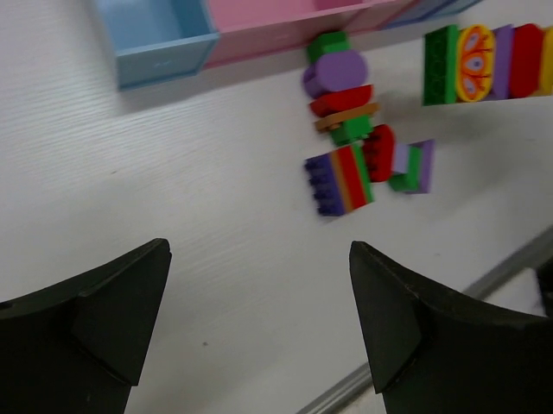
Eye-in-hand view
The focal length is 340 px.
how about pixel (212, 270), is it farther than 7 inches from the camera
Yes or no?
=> yes
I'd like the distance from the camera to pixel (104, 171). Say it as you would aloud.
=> eleven inches
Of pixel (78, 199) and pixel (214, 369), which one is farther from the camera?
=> pixel (214, 369)
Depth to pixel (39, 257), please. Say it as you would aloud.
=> ten inches
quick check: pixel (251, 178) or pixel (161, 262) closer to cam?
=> pixel (161, 262)
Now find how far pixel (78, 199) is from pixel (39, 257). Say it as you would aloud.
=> two inches
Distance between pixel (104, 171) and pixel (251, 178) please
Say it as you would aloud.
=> five inches
